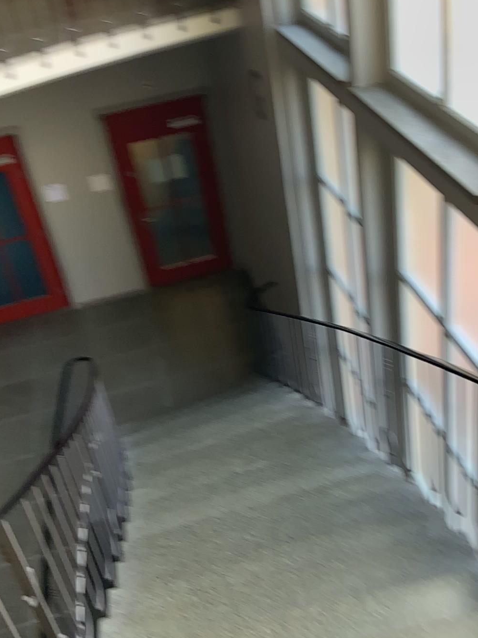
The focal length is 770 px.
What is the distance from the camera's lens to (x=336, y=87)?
4.45 meters

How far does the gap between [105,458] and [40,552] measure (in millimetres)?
1434

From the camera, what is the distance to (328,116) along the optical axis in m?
4.88

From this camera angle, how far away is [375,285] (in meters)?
4.95

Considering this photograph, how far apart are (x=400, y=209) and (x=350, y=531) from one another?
1.87 meters

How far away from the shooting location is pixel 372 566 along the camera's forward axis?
10.7ft

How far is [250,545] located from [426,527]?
0.87 meters

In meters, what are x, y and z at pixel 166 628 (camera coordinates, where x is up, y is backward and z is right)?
(-1.24, -3.08, -0.29)

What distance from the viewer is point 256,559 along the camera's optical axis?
362 cm

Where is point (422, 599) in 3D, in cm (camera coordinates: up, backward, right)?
(-106, -287, 70)

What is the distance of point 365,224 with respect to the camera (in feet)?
15.9

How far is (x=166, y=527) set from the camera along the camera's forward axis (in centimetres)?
434

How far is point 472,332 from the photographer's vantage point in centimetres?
388

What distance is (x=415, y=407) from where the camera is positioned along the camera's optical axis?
413 cm

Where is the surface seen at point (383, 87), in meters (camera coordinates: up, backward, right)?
(1.21, -4.00, 0.76)
